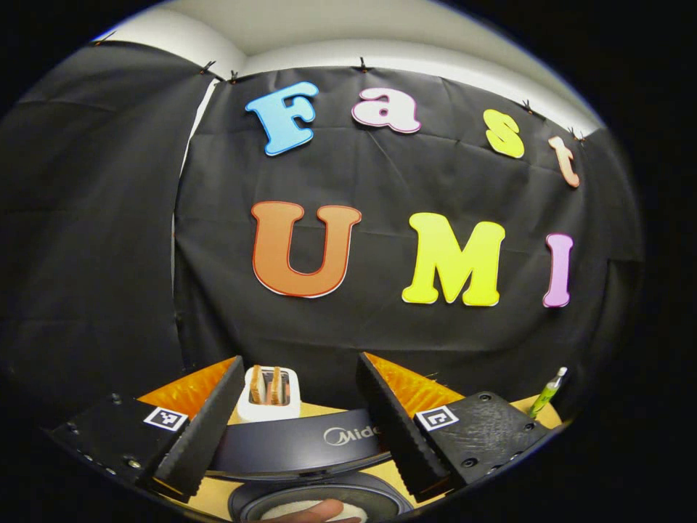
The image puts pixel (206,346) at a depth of 644 mm.
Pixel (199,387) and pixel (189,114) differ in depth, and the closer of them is pixel (199,387).
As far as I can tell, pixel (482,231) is 692 mm from the camera.
